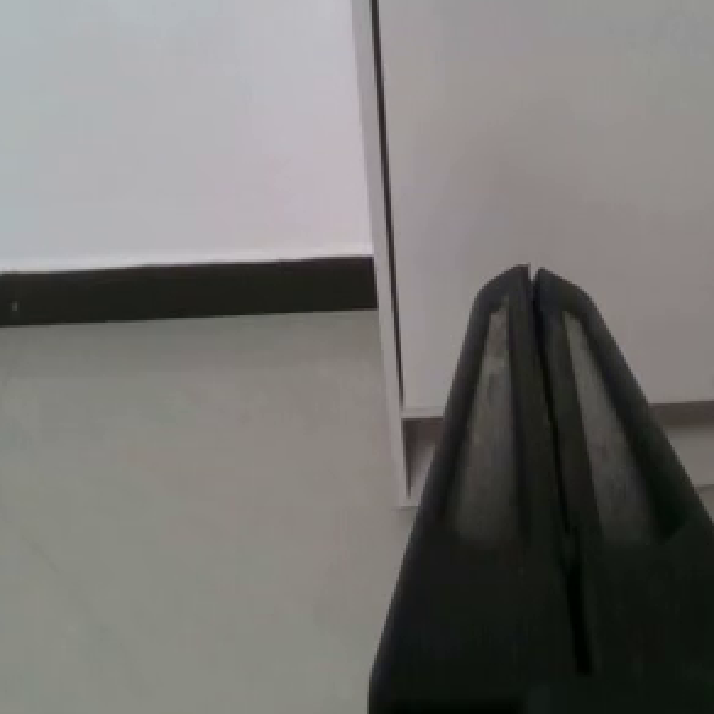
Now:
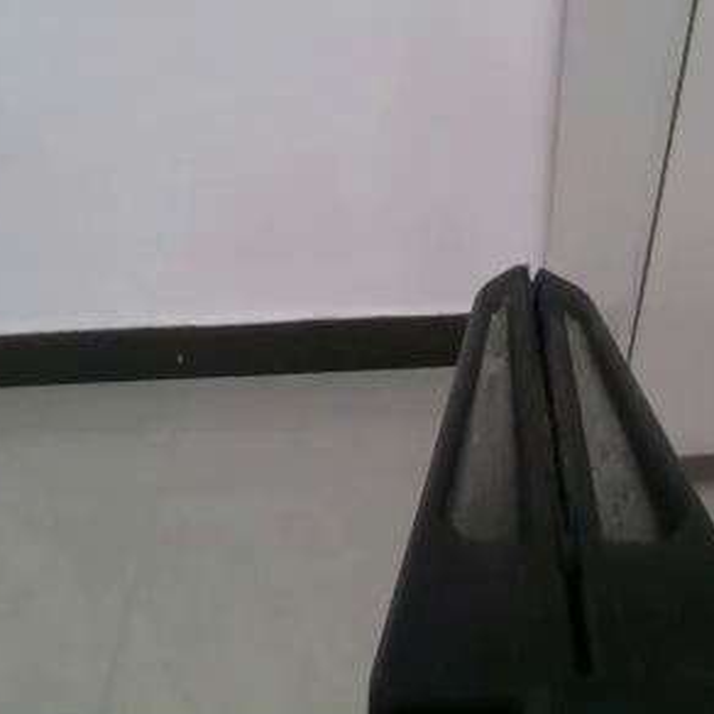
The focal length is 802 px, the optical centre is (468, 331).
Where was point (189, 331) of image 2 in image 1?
[10, 278]
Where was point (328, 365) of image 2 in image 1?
[164, 313]
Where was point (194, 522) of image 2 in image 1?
[7, 474]
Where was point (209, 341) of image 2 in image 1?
[33, 288]
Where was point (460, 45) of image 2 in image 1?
out of view
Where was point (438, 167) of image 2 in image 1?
[249, 107]
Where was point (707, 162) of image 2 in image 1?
[424, 107]
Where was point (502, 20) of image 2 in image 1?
out of view
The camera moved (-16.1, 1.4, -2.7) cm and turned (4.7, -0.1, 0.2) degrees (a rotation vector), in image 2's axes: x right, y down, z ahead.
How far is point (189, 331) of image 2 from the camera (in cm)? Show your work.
In image 1: (10, 278)
Lens distortion: small
Without the rotation = (10, 278) rotated by (-4.7, 0.1, -0.2) degrees = (13, 345)
Disparity in x = 13 - 189 = -176 px
Pixels from centre = 13 - 468 = -455 px
Depth = (focal length × move right - pixels from centre × move ahead) / disparity = (802 × (-16.1) - (-455) × (-2.7)) / (-176) = (-12912.2 - 1228.5) / (-176) = -14140.7 / (-176) = 80.3 cm
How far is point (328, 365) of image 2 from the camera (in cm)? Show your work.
In image 1: (164, 313)
Lens distortion: small
Without the rotation = (164, 313) rotated by (-4.7, 0.1, -0.2) degrees = (165, 380)
Disparity in x = 165 - 328 = -163 px
Pixels from centre = 165 - 468 = -303 px
Depth = (focal length × move right - pixels from centre × move ahead) / disparity = (802 × (-16.1) - (-303) × (-2.7)) / (-163) = (-12912.2 - 818.1) / (-163) = -13730.3 / (-163) = 84.2 cm
